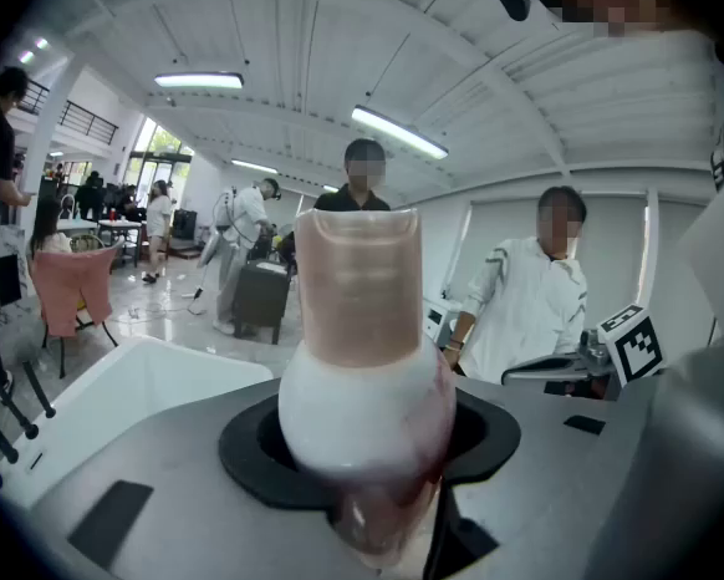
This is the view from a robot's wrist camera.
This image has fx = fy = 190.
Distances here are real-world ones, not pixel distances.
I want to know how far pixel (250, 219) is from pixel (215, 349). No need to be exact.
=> 50in
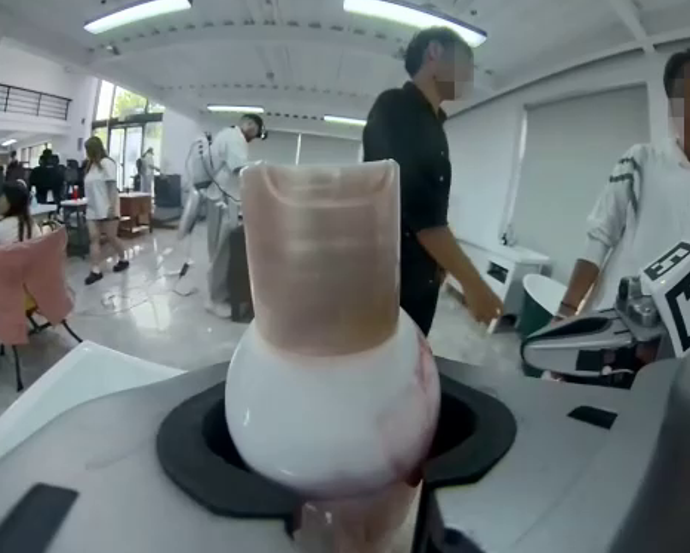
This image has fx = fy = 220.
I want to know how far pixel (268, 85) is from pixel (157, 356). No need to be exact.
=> 153in
